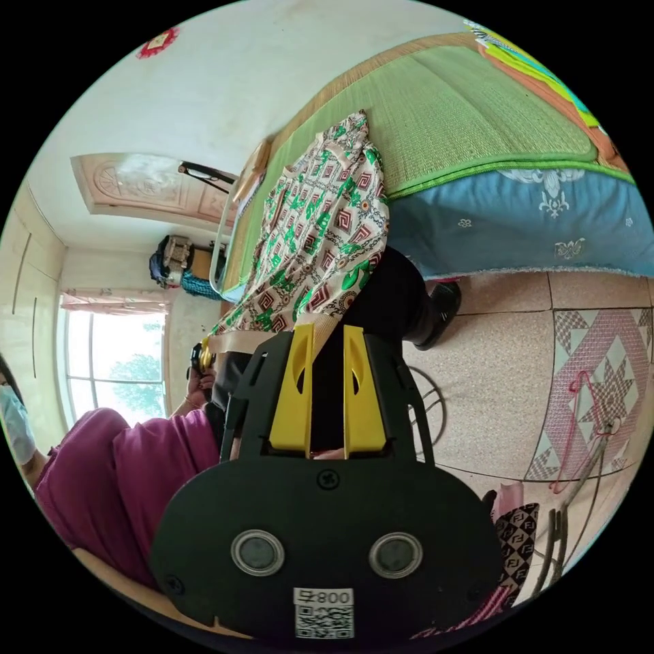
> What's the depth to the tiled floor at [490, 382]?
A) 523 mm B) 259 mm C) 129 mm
A)
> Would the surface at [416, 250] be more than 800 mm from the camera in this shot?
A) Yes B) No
B)
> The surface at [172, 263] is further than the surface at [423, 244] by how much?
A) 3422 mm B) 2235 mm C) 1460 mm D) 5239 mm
C)
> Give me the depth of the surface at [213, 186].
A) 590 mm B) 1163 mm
B)
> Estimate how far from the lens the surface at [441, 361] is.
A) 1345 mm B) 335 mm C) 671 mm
C)
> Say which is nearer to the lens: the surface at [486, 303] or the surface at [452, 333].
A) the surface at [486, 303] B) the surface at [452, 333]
A)
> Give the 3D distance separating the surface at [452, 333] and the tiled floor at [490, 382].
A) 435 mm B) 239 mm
B)
